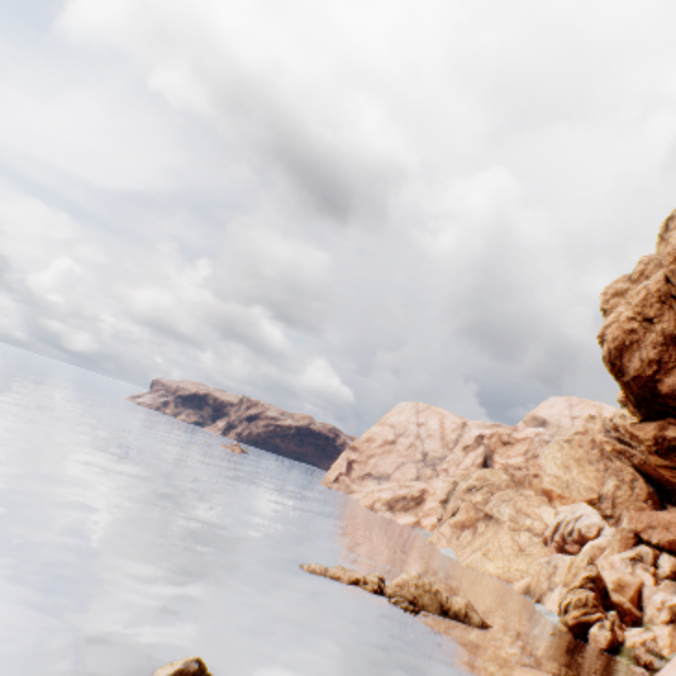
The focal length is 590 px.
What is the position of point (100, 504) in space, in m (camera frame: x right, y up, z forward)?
(-19.95, -14.48, 52.15)

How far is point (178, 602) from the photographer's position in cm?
3416

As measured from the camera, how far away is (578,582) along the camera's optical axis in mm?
59700

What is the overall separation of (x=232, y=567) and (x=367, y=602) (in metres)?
11.2

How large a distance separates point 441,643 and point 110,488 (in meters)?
36.0

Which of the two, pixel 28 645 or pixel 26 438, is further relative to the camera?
pixel 26 438

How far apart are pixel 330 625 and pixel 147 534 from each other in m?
17.1

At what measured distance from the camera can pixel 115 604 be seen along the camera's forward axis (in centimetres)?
3131

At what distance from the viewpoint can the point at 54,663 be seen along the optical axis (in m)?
23.6

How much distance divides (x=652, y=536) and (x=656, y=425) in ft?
120

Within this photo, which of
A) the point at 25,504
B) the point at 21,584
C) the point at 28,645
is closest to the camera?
the point at 28,645

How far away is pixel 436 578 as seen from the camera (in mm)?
66355

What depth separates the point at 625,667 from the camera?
5145 centimetres

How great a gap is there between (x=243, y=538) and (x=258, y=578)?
12555 mm

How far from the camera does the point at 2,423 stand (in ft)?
262

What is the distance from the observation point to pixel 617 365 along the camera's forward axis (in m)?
40.2

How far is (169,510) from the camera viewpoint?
192ft

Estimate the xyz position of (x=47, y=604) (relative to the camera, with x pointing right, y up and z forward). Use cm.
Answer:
(-1358, -1274, 2886)

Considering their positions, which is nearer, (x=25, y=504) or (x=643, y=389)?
(x=643, y=389)

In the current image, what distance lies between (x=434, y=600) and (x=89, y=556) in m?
28.3

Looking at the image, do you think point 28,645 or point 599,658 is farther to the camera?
point 599,658

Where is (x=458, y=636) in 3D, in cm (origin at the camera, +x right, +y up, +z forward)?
(964, -2363, 4491)

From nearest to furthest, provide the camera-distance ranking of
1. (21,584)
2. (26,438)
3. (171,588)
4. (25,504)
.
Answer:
(21,584)
(171,588)
(25,504)
(26,438)
